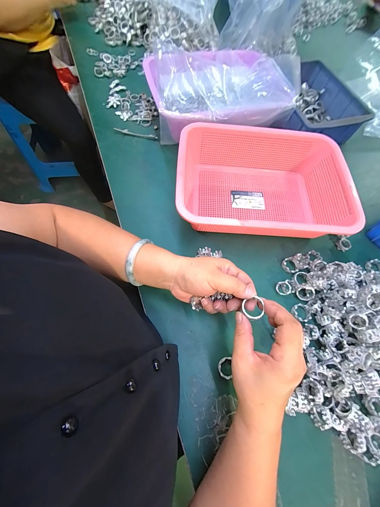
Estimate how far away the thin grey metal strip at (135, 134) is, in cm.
46.8
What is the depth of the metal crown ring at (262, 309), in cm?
24.4
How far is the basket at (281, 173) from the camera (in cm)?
37.8
